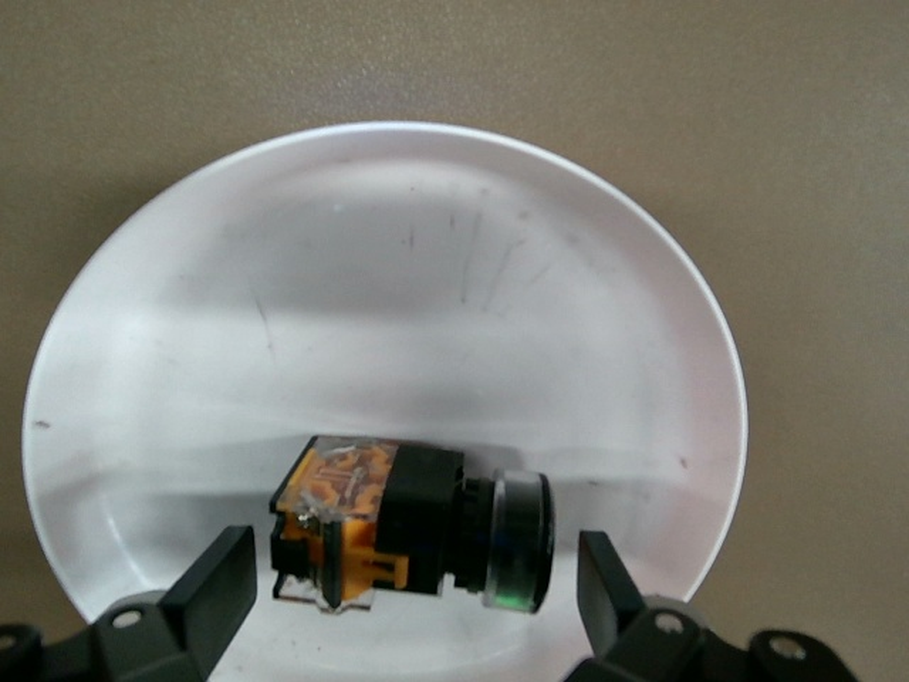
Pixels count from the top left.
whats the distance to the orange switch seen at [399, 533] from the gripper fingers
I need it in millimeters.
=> Distance is 40 millimeters.
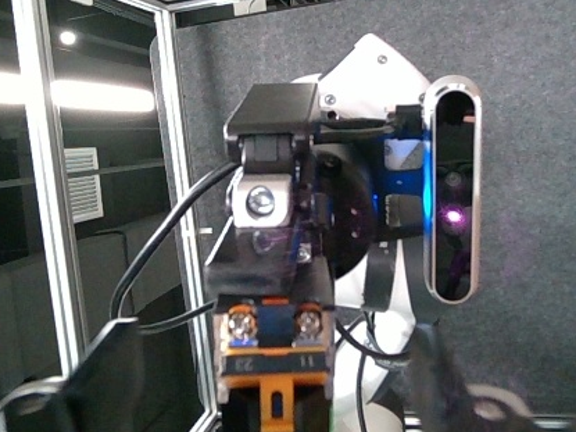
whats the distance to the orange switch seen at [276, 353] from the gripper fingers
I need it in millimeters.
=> Distance is 20 millimeters.
